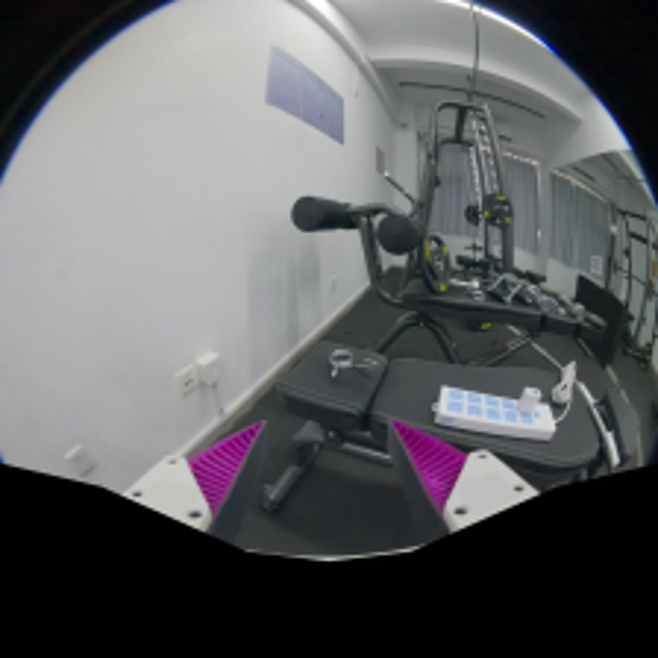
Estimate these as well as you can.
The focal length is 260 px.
Length of the straight line joining the socket plate at [189, 383] and the dark desk at [415, 398] in millimeters? Number only.
=> 751
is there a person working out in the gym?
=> No, nobody in view
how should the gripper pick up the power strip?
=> Grip across its narrow width, mind the cable
Estimate the camera's range to the thin stem at [306, 459]. I need it in millimeters. Number only.
=> 876
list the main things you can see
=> weight benches, power strip, cable machine, foam rollers, wall outlets, curtains, mirror
